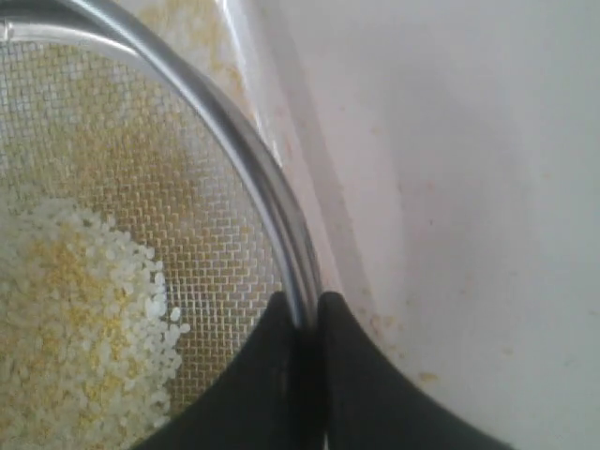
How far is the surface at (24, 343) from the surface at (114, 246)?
Looks like 4.7 cm.
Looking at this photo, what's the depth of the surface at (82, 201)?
About 16.3 cm.
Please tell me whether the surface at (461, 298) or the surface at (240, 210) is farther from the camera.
The surface at (461, 298) is the farther one.
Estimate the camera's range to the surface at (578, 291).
Around 16.7 cm.
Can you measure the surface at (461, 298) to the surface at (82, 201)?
roughly 14.3 cm
